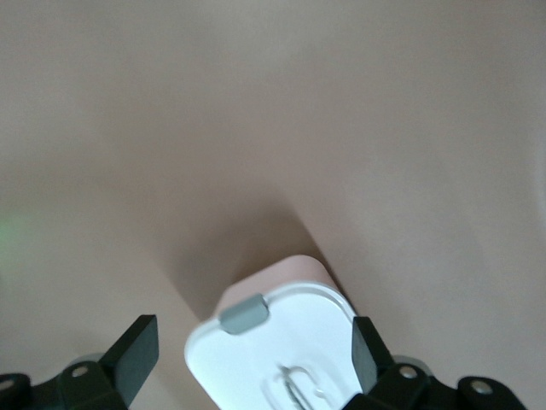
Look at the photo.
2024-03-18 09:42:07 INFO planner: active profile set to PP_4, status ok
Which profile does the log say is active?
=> The active profile is PP_4.
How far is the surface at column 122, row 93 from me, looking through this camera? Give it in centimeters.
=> It's 48.6cm away.
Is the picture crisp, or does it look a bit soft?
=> It looks a bit soft, with slightly blurry detail.
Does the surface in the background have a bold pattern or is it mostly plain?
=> It is mostly plain, with only soft, faint variations in shade.
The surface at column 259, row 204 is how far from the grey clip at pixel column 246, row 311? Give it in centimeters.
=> ~18.2cm
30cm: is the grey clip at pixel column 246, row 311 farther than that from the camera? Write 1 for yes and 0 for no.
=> 1
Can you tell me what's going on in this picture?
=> A pale pink container with a white lid and a grey clip sits on a plain beige surface, between the black fingers of a gripper at the bottom of the view.
